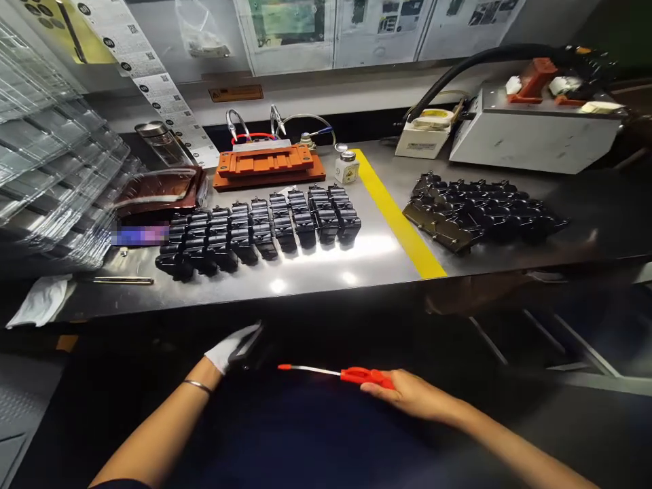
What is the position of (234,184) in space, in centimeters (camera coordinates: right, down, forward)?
(-27.1, -23.6, 60.0)

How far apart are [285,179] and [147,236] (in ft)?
1.362

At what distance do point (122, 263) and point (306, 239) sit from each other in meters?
0.477

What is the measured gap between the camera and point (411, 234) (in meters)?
0.507

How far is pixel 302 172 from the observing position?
0.618 metres

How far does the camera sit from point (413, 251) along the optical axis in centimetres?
47.9

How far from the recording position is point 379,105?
64.6 cm

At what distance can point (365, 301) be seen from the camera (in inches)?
54.66

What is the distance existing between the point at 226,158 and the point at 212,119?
7.94 inches

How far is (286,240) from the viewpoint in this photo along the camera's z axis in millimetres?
444

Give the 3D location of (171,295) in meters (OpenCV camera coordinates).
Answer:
(-0.306, 0.134, 0.398)

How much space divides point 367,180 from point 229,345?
2.145 ft

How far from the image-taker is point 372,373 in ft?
1.146

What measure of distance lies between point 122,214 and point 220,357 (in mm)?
514

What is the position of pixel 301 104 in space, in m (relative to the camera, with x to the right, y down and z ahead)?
(-0.074, -0.549, 0.615)

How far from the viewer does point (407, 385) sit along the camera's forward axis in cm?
34.3

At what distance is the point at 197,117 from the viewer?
599 mm

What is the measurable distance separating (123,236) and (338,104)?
0.761 m
